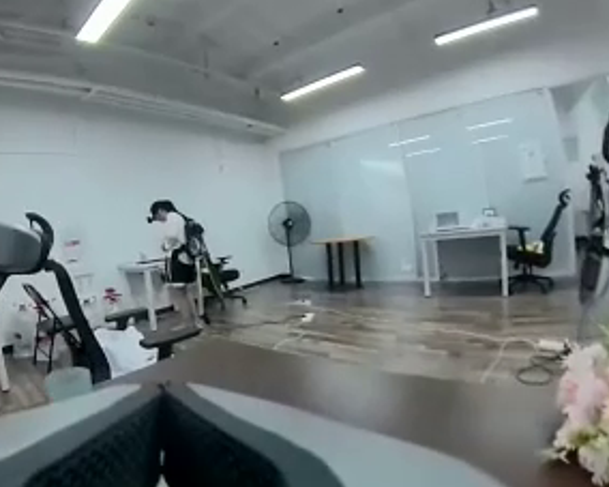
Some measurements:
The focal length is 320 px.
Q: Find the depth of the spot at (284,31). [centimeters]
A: 413.6
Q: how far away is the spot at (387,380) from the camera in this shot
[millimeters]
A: 643
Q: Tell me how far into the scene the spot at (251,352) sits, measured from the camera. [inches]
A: 31.8
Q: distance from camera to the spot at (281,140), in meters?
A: 6.096
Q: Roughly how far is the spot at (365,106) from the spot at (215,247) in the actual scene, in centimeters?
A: 330.6
